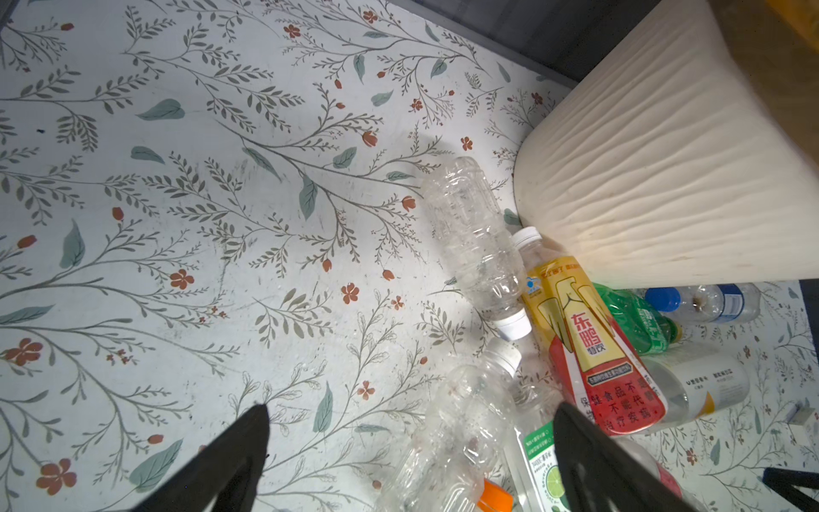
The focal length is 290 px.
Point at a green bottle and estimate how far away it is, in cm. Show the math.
Pixel: (649, 329)
Edges: (616, 290), (666, 349)
Size in the image = √((666 − 616)² + (349 − 290)²) = 77 px
Physical size ≈ 8.5 cm
Distance from the camera = focal length × physical size ÷ size in the image = 290 × 8.5 ÷ 77 = 32.0 cm
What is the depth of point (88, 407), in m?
0.189
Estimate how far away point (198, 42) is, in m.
0.259
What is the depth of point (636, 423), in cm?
23.2
